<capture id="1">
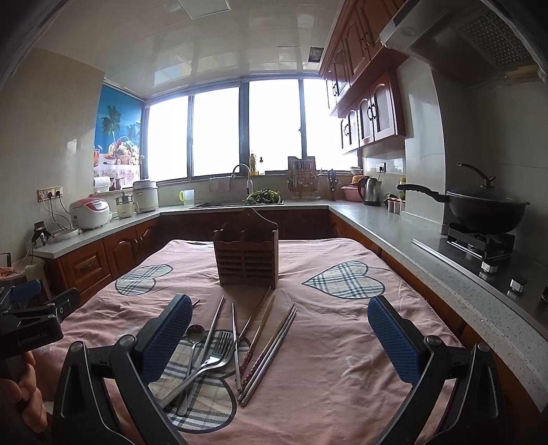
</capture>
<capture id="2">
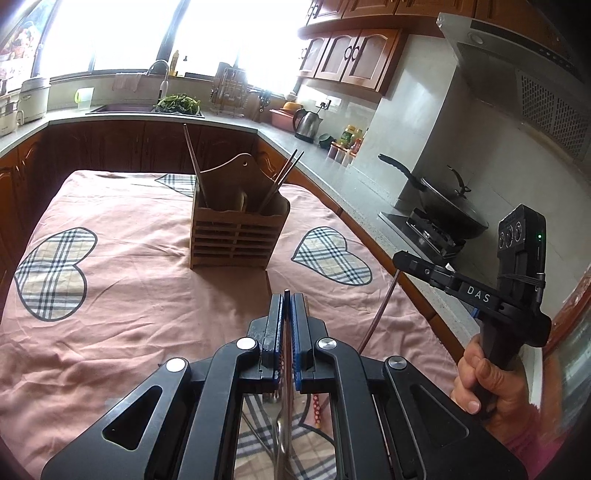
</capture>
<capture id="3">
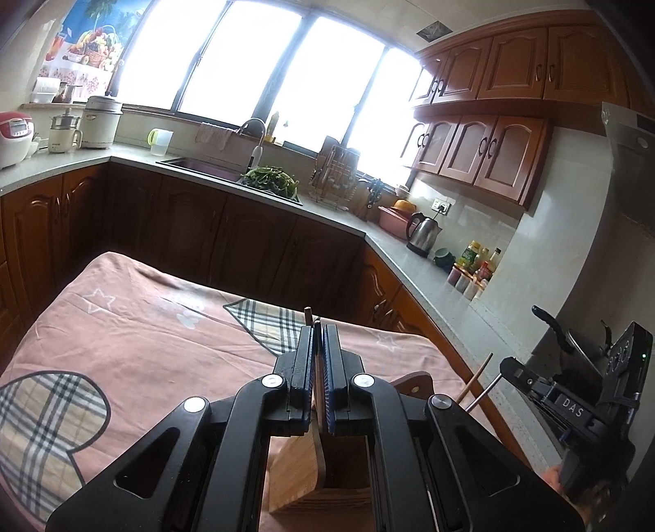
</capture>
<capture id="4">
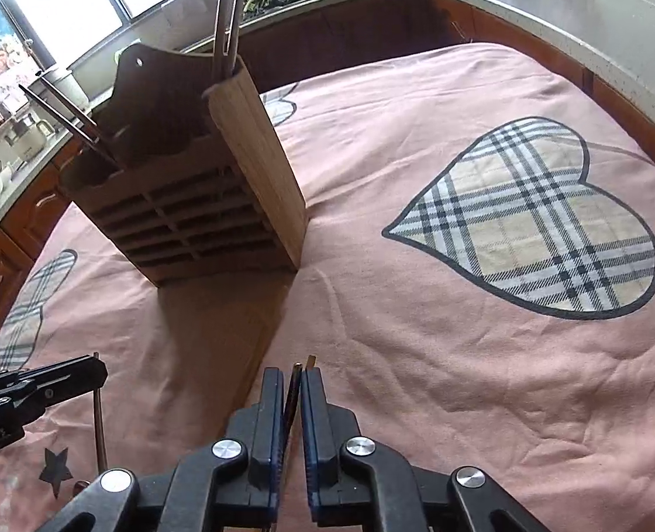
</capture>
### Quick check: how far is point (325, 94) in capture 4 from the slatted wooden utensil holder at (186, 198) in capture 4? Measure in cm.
31.5 centimeters.

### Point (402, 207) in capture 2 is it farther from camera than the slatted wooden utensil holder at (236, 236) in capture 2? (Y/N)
Y.

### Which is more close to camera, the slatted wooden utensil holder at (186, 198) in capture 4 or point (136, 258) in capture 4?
The slatted wooden utensil holder at (186, 198) in capture 4.

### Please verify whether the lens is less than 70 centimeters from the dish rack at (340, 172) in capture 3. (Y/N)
N.

